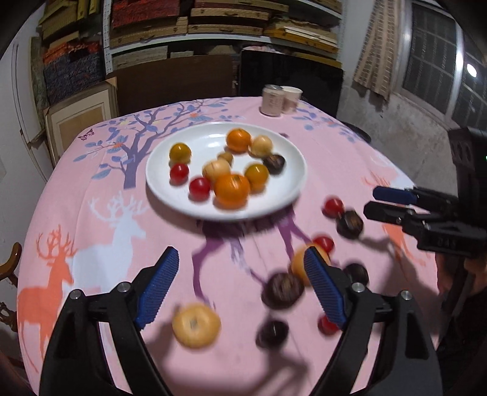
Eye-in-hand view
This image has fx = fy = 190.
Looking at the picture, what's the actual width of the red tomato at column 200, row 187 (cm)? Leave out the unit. 2.9
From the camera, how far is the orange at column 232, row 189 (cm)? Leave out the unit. 22.8
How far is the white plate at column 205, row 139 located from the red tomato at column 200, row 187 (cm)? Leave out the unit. 16.2
